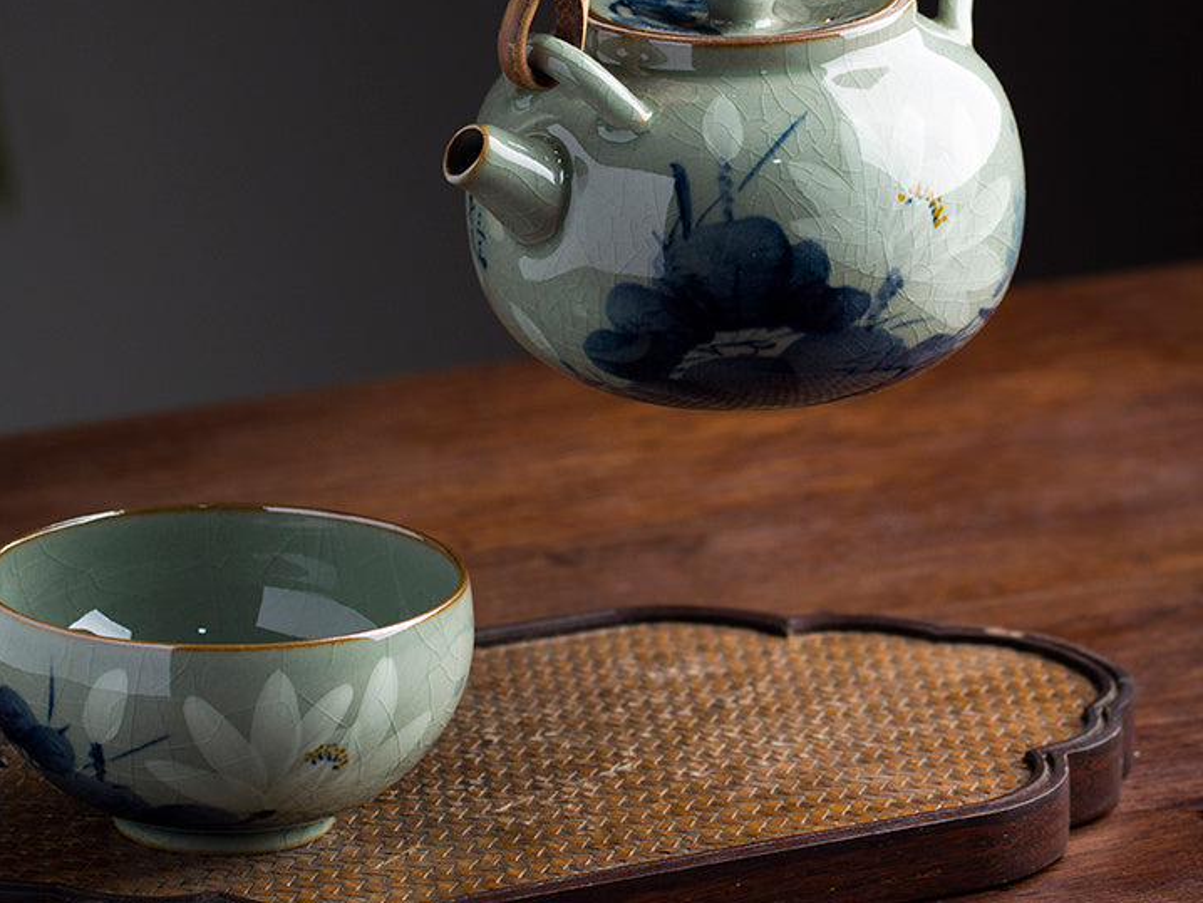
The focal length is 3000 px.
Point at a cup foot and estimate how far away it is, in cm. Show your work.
Position in the image: (223, 836)
Edge pixels: (124, 836), (332, 825)
Apparent size = sqrt((332 - 124)**2 + (836 - 825)**2) = 208 px
True size ~ 3.7 cm
Distance = focal length * true size / apparent size = 3000 * 3.7 / 208 = 53.4 cm
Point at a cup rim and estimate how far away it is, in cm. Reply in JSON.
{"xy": [223, 645], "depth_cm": 52.1}
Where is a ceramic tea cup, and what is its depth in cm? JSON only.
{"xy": [222, 665], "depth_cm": 51.7}
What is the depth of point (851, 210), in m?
0.503
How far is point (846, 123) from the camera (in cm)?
50.6
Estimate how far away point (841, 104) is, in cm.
50.7
